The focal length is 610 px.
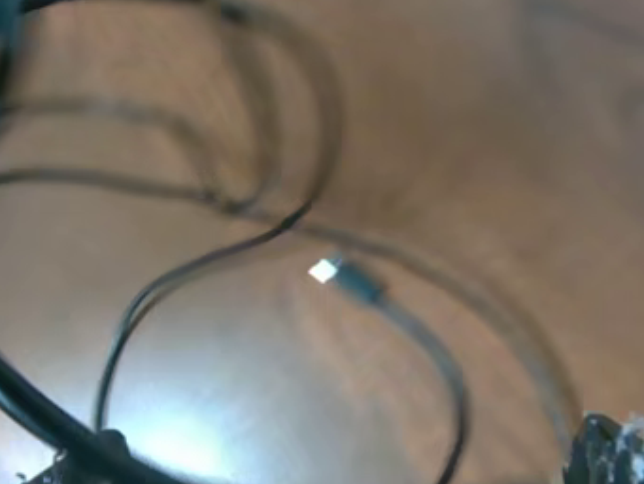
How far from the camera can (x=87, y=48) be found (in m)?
0.46

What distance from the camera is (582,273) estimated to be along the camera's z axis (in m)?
0.35

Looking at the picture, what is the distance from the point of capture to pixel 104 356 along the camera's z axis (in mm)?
384

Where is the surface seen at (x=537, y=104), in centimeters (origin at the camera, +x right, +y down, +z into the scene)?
(13.5, -8.5, 38.2)

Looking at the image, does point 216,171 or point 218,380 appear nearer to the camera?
point 218,380

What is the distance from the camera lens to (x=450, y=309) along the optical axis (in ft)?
1.17

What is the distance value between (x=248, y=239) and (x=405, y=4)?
192mm

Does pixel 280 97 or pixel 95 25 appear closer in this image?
pixel 280 97

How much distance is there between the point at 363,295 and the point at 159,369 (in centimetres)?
13.3

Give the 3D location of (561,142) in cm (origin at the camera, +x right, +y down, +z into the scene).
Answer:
(14.7, -6.0, 37.2)

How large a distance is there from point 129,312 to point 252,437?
4.43 inches

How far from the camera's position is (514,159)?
1.229ft

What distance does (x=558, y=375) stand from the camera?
0.33m

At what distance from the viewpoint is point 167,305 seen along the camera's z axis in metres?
0.39

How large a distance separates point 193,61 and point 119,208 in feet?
0.38

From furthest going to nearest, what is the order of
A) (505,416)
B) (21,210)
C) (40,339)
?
(21,210) → (40,339) → (505,416)

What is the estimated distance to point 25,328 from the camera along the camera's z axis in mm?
400

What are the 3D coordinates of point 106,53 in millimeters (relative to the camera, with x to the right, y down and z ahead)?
(-156, -136, 451)

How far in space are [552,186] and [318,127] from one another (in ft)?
0.50

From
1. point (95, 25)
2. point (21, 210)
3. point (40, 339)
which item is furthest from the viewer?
point (95, 25)

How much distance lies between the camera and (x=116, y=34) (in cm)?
45.4

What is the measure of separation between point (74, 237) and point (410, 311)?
0.23 m

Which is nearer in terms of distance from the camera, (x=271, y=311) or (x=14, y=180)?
(x=271, y=311)
